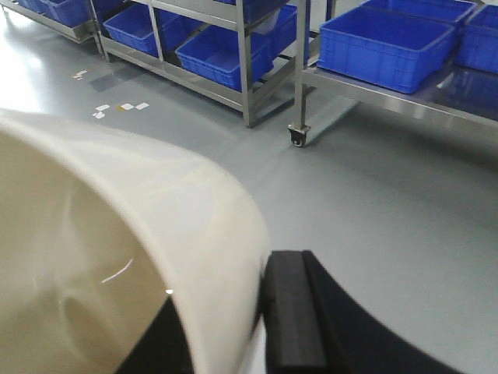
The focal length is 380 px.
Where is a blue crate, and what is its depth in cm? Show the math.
Pixel: (387, 50)
Edge pixels: (321, 36), (443, 62)
Apparent size = sqrt((443 - 321)^2 + (62 - 36)^2) = 125 px
Physical size ≈ 46.5 cm
Depth = focal length * physical size / apparent size = 380 * 46.5 / 125 = 141.4 cm
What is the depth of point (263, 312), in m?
0.107
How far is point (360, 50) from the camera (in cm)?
141.2
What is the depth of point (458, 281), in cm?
119.8
